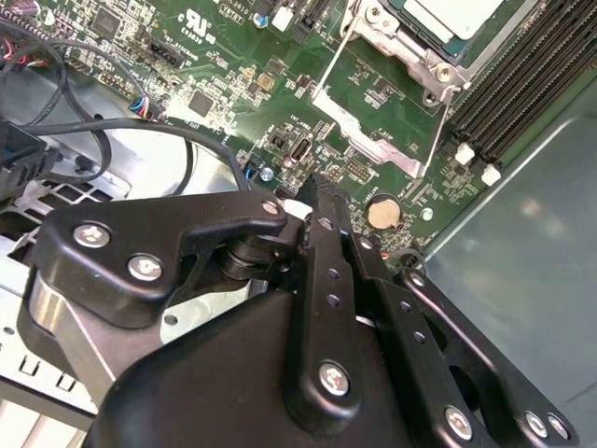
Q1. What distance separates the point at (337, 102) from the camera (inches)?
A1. 7.8 inches

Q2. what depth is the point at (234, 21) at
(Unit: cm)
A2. 18.3 centimeters

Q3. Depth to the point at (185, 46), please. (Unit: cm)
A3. 18.9 centimeters

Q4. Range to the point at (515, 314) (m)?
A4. 0.161 meters

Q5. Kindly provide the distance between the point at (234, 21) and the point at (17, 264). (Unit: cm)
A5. 15.1 centimeters

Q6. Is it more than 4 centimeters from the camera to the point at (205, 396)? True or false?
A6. true

